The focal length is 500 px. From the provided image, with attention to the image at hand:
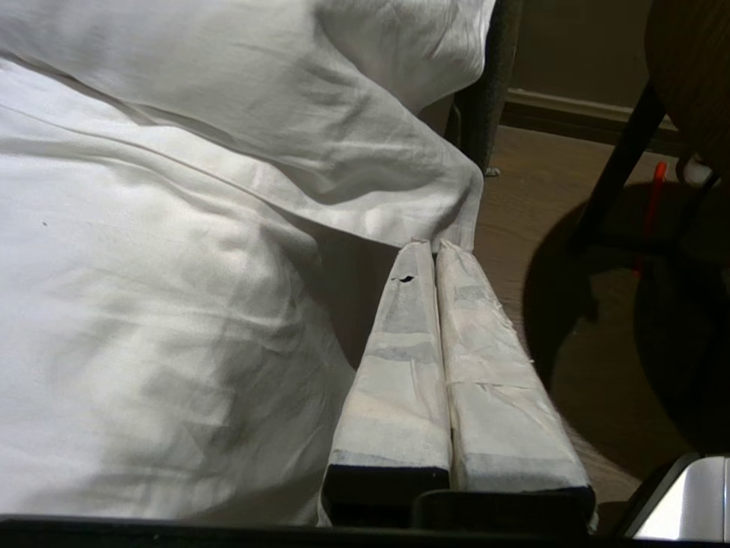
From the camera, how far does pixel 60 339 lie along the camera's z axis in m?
0.169

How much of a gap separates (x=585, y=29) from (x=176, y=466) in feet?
2.785

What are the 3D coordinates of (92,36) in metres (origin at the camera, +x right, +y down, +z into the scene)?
(-0.101, -0.088, 0.186)

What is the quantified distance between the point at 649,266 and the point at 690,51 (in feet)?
1.751

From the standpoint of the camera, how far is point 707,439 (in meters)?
0.659

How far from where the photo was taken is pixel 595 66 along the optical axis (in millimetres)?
823

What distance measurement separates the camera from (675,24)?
0.332 metres

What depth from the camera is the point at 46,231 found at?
182 mm

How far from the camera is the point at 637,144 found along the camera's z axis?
0.563 m

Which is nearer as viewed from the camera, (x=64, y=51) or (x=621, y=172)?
(x=64, y=51)

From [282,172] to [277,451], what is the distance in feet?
0.419

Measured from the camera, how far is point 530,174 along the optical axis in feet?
2.915

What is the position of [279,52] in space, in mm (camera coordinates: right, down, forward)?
(-31, -80, 180)

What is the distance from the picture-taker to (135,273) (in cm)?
18.2

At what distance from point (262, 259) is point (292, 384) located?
67mm

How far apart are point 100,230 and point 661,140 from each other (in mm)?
929

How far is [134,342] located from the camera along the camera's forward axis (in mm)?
176

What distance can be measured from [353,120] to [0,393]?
0.512ft

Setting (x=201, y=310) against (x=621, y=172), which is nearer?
(x=201, y=310)

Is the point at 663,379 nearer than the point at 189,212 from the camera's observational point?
No

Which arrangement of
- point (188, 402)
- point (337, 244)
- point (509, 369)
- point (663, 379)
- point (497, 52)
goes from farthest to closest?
point (663, 379), point (497, 52), point (337, 244), point (188, 402), point (509, 369)

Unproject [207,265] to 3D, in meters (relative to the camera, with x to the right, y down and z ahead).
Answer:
(-0.060, -0.003, 0.192)

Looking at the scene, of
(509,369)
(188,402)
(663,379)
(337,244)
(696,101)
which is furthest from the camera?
(663,379)
